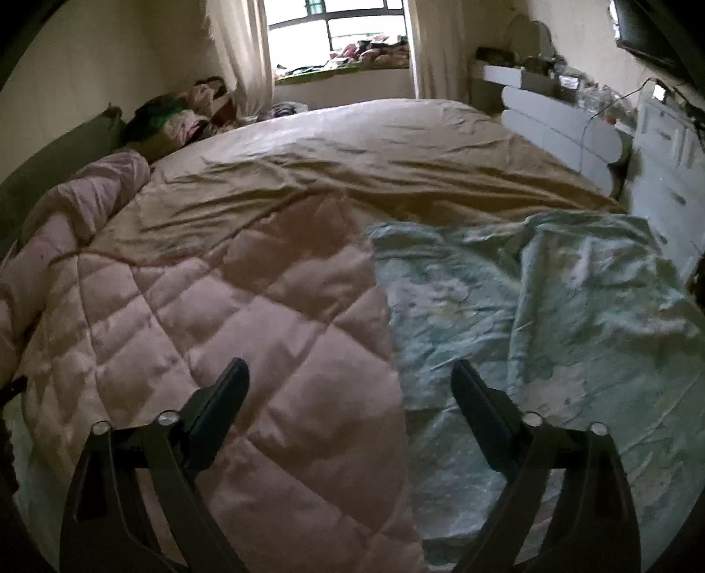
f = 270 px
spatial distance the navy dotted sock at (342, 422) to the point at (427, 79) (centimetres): not found
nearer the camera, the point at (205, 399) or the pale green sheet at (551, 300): point at (205, 399)
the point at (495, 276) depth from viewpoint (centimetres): 26.1
